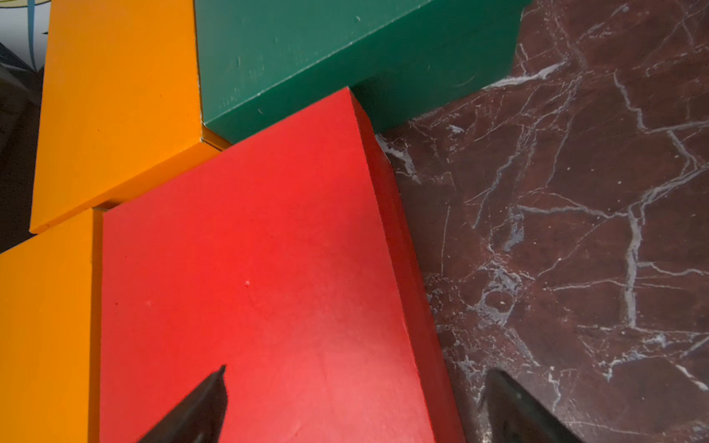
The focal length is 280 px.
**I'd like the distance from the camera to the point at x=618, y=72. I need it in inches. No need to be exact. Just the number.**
9

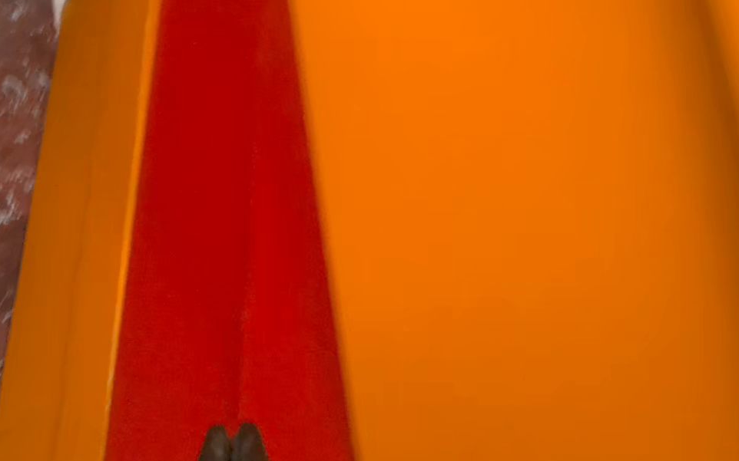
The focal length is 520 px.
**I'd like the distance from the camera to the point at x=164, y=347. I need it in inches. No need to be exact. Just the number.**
8

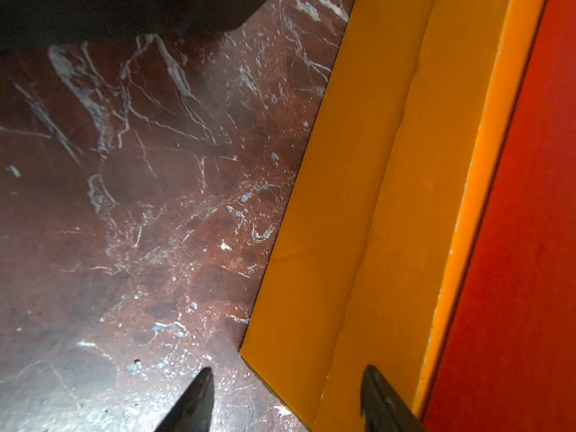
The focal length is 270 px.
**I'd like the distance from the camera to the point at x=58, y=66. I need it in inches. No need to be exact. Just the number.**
5

